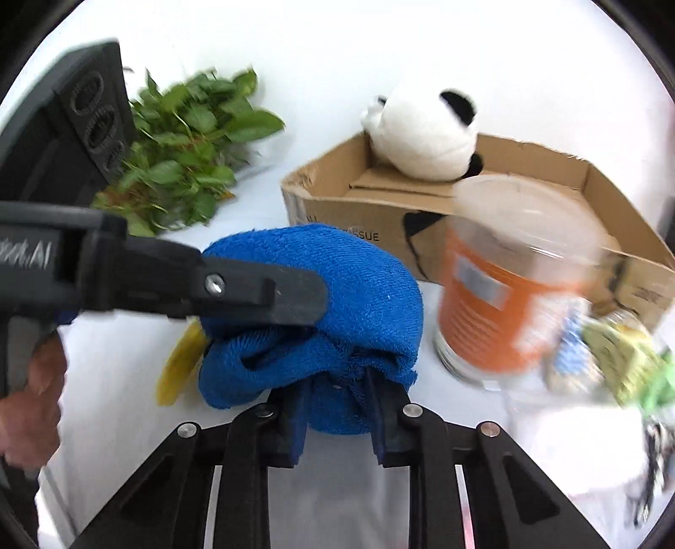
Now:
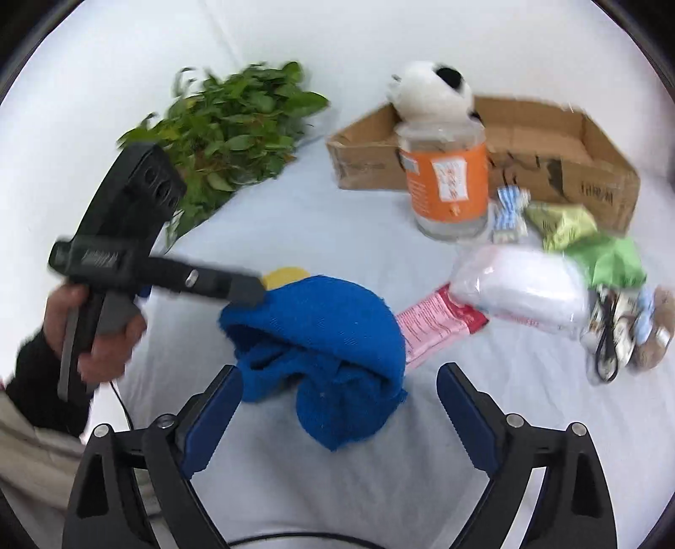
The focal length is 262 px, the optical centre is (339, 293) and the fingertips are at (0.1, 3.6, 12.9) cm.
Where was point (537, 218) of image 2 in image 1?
[594, 340]
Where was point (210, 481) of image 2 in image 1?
out of view
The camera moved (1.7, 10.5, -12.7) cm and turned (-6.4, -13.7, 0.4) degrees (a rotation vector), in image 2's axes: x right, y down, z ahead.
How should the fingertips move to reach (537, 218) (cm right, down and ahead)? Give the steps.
In image 1: (594, 340)
Lens distortion: too large to triangulate
Estimated depth ≈ 19.8 cm
Right of the camera ≈ 19.8 cm
Down from the camera ≈ -7.5 cm
Offset = (right, down, depth) - fingertips = (19.8, -7.5, 19.8) - (0.1, 3.6, 12.9) = (19.7, -11.1, 6.9) cm
Between the fingers? no
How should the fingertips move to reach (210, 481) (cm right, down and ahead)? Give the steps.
In image 1: out of view, so can't triangulate
Estimated depth ≈ 15.0 cm
Right of the camera ≈ -10.3 cm
Down from the camera ≈ 15.1 cm
Offset = (right, down, depth) - fingertips = (-10.3, 15.1, 15.0) - (0.1, 3.6, 12.9) = (-10.4, 11.5, 2.1) cm
Between the fingers? no
